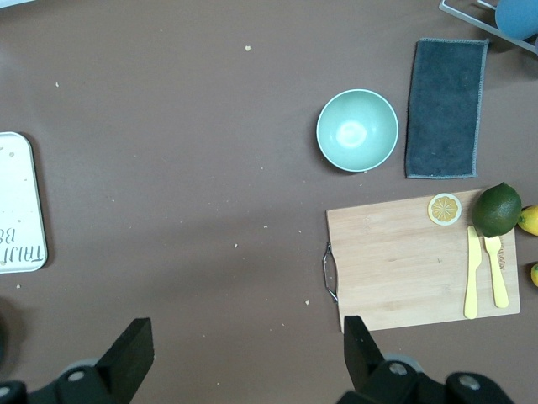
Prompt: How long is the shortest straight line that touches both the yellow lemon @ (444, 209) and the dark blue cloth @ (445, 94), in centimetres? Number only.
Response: 2.4

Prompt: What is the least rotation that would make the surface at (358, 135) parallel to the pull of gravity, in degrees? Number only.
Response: 84

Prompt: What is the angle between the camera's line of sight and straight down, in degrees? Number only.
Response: 6

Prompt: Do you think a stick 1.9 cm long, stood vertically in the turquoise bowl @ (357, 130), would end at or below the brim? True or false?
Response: True.

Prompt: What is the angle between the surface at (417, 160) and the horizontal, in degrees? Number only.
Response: 0

